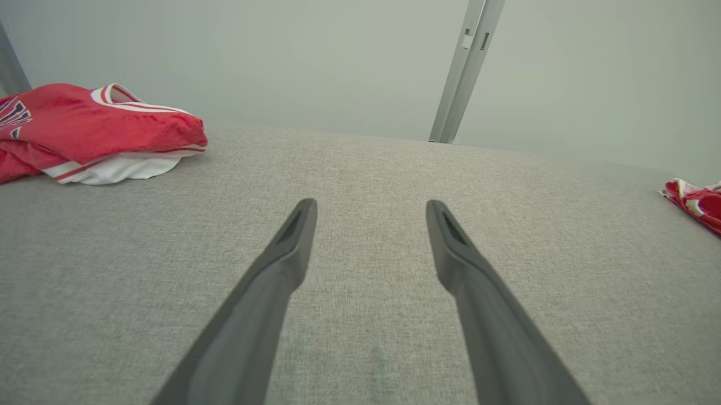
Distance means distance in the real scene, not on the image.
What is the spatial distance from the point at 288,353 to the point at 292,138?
26.6cm

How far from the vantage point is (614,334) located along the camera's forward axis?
0.602 feet

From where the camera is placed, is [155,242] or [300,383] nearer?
[300,383]

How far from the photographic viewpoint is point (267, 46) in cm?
57.8

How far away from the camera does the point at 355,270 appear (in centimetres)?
19.7

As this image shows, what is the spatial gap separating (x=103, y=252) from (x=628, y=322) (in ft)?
1.247

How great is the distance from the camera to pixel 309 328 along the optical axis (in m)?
0.162

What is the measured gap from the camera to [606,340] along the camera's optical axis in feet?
0.591

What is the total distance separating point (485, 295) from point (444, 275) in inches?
0.74

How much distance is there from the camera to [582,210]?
0.300 meters

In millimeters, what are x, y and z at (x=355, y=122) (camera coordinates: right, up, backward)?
(-10, 180, -690)

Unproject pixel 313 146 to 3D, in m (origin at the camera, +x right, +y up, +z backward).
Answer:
(-0.058, 0.060, -0.342)

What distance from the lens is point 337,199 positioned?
257 millimetres

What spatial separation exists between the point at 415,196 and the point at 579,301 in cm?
15.5

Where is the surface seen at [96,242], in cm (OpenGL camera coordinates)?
(-18.7, -3.4, -18.8)

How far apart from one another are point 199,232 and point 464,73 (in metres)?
0.648

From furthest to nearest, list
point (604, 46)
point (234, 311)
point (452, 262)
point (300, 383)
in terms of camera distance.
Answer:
point (604, 46) > point (300, 383) > point (452, 262) > point (234, 311)

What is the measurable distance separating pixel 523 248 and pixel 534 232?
0.098 ft

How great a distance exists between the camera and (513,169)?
1.205 feet

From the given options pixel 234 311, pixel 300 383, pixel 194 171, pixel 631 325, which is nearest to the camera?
pixel 234 311

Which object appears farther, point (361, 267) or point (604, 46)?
point (604, 46)

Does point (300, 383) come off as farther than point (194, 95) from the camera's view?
No

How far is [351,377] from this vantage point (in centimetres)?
14.6
